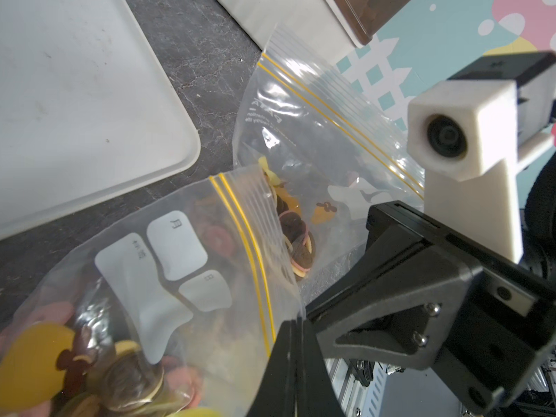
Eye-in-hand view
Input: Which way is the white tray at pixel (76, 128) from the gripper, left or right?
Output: left
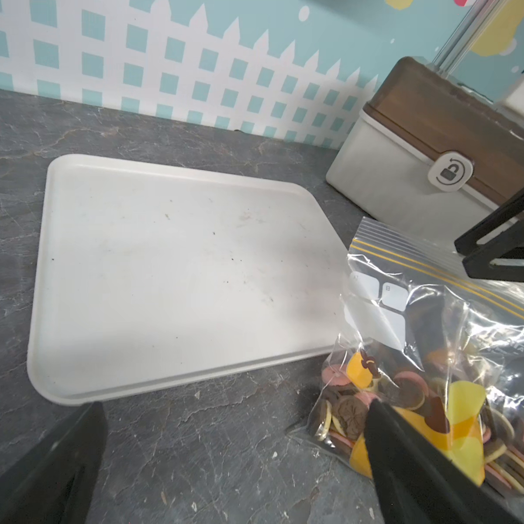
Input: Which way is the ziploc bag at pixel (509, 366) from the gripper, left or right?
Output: right
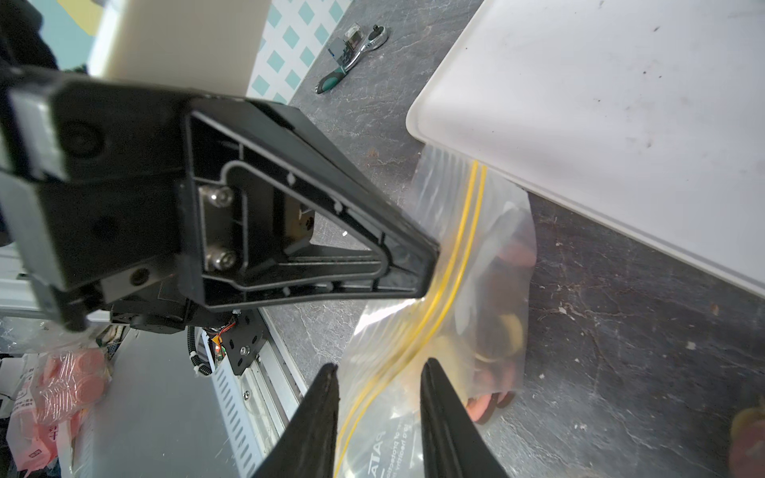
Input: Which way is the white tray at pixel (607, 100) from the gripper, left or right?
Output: right
